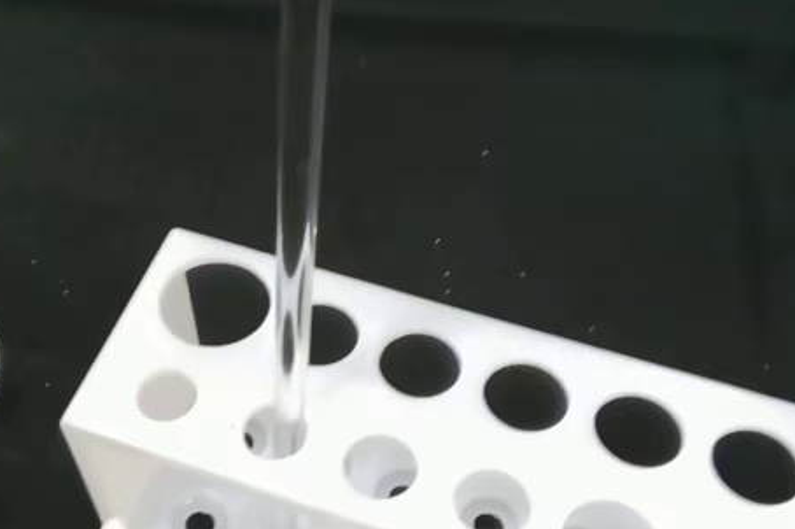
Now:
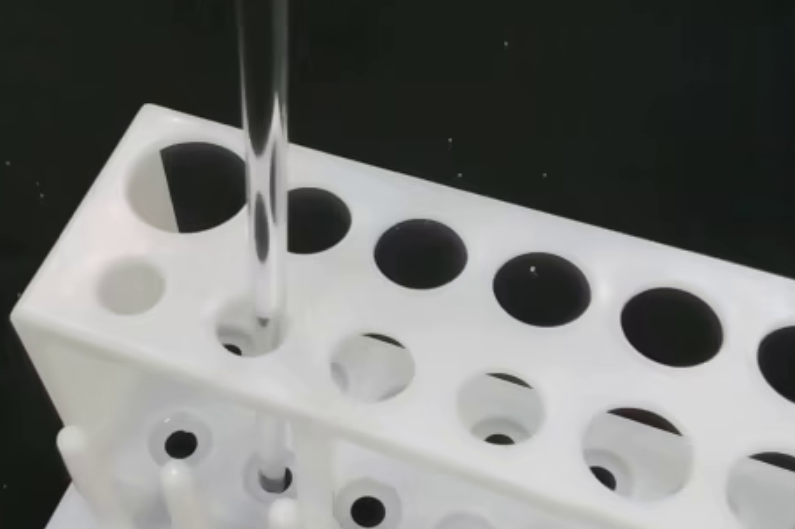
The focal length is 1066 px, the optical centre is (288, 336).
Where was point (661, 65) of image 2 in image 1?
[625, 170]
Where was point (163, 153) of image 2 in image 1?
[189, 273]
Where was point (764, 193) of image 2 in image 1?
[720, 288]
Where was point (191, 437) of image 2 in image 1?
[209, 517]
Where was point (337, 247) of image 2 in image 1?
[347, 359]
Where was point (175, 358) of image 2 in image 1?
[208, 460]
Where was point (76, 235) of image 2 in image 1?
[116, 348]
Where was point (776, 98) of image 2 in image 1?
[729, 201]
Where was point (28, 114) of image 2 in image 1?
[51, 215]
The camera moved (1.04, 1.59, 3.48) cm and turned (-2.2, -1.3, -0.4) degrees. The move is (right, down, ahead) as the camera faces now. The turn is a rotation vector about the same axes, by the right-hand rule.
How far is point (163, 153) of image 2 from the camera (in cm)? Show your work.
Match in image 1: (189, 273)
Lens distortion: small
With the camera's turn undone = (189, 273) rotated by (2.2, 1.3, 0.4) degrees = (214, 231)
Parallax in y = 231 − 153 = 78 px
Pixels from centre = 231 − 336 = -105 px
Depth = (focal length × move down − pixels from centre × move ahead) ÷ parallax = (1066 × 1.59 − (-105) × 3.48) ÷ 78 = (1694.94 − (-365.4)) ÷ 78 = 2060.34 ÷ 78 = 26.4 cm
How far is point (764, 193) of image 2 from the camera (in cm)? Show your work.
Match in image 1: (720, 288)
Lens distortion: small
With the camera's turn undone = (720, 288) rotated by (2.2, 1.3, 0.4) degrees = (750, 249)
Parallax in y = 249 − 193 = 56 px
Pixels from centre = 249 − 336 = -87 px
Depth = (focal length × move down − pixels from centre × move ahead) ÷ parallax = (1066 × 1.59 − (-87) × 3.48) ÷ 56 = (1694.94 − (-302.76)) ÷ 56 = 1997.7 ÷ 56 = 35.7 cm
